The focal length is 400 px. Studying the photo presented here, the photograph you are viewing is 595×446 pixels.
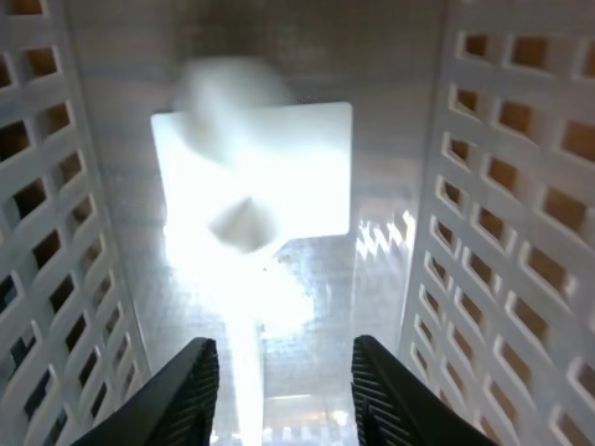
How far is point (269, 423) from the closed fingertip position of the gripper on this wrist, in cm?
10.8

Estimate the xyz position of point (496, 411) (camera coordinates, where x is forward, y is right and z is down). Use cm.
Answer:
(10.8, 5.2, 5.0)

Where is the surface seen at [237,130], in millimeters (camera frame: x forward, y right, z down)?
(123, -19, -28)

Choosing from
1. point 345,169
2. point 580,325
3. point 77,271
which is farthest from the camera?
point 345,169

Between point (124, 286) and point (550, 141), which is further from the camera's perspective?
point (124, 286)

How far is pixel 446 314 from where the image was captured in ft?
0.434

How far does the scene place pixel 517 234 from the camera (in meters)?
0.096

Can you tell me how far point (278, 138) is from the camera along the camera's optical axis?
12.6cm

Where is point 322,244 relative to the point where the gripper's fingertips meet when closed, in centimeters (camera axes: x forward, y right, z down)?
(5.0, 1.4, -2.7)

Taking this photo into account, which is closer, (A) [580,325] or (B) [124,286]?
(A) [580,325]

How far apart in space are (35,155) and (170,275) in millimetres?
65

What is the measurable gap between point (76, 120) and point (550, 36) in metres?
0.116

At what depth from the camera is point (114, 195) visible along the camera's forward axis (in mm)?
127

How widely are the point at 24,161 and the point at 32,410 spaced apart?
0.056 metres

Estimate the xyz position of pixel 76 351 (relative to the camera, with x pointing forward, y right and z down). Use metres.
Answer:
(0.107, -0.061, 0.035)

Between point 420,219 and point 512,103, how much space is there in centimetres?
5.5

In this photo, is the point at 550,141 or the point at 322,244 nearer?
the point at 550,141

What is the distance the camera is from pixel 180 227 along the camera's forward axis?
0.444 ft

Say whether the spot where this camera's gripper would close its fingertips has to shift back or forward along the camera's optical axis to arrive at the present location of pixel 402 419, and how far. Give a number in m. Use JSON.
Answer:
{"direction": "back", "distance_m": 0.033}

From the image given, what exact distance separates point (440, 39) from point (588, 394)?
0.096 m

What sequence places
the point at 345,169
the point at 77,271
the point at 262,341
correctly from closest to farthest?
1. the point at 77,271
2. the point at 345,169
3. the point at 262,341

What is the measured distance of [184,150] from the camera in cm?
12.4

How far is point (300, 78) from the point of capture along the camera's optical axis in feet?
0.386

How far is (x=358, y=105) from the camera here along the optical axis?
12.4cm

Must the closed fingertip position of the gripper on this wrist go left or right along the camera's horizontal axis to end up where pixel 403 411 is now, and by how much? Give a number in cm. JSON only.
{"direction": "right", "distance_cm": 2.1}

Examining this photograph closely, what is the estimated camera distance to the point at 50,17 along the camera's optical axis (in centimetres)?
9.7

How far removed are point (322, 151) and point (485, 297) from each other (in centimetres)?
6.3
